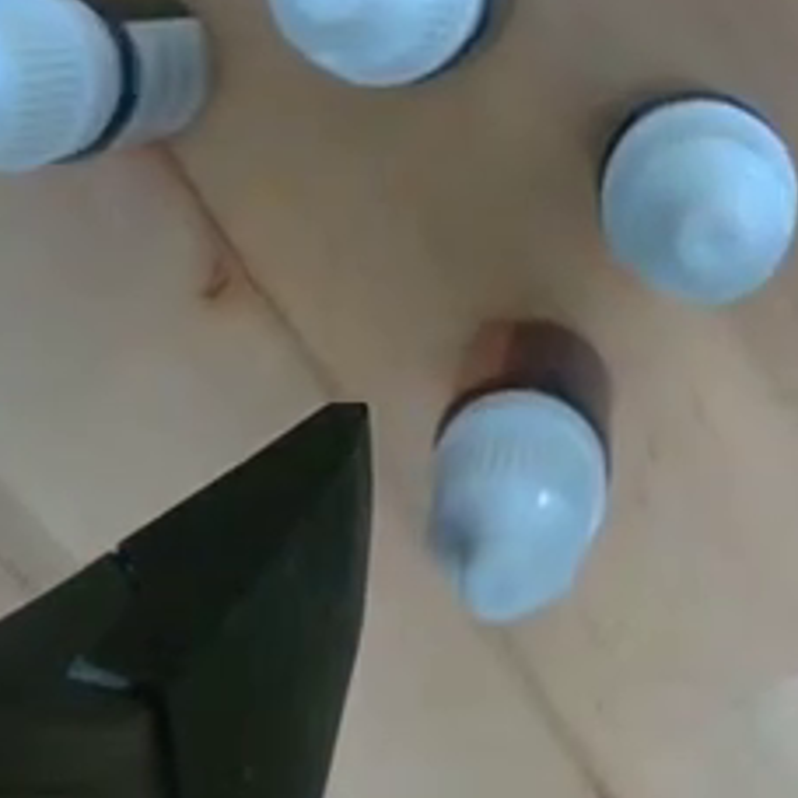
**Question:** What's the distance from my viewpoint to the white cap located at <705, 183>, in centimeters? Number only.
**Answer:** 9

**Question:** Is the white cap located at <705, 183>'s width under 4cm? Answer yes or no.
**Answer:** yes

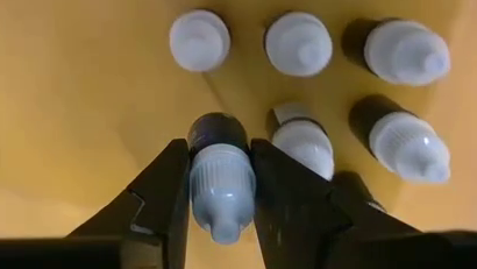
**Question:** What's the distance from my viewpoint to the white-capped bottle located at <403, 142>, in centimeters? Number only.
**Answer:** 10

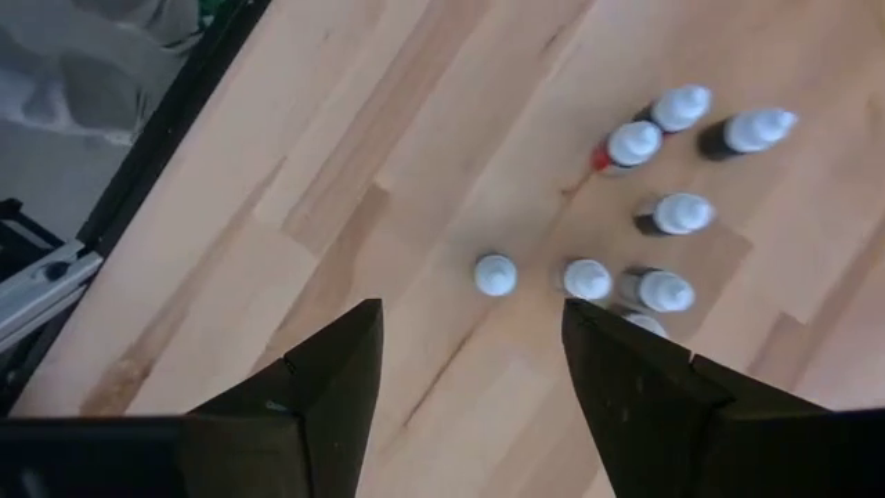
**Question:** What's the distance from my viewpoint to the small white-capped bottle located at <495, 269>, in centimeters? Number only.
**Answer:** 19

